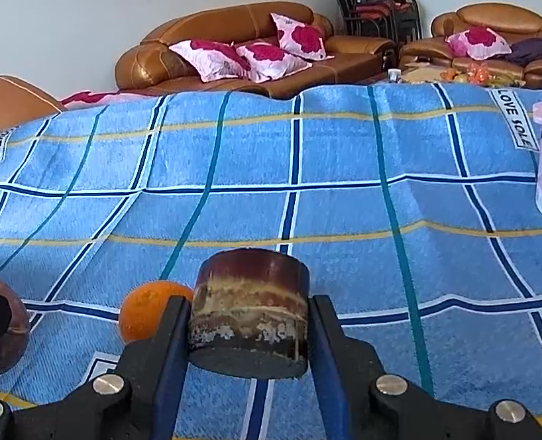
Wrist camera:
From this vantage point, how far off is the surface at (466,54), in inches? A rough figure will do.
Close to 106 in.

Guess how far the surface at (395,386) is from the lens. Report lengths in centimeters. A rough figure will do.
The depth is 8 cm.

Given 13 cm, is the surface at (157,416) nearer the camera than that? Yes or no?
yes

